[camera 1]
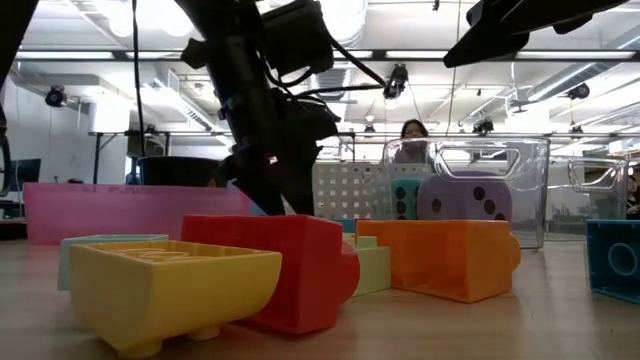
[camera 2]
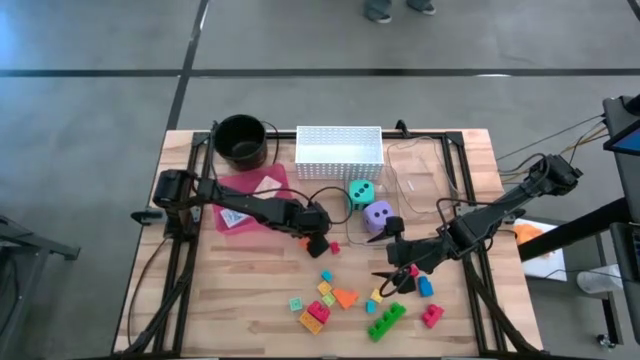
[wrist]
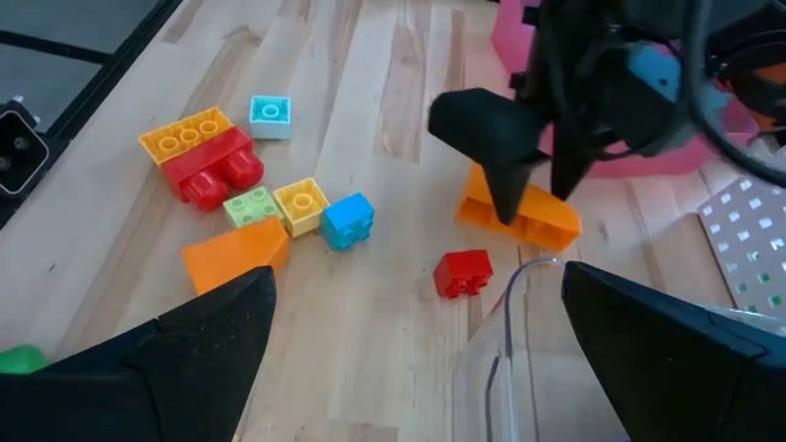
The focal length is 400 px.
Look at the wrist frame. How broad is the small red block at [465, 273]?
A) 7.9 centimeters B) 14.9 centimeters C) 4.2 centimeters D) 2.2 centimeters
C)

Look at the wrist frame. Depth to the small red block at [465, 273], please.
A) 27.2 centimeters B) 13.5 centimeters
A)

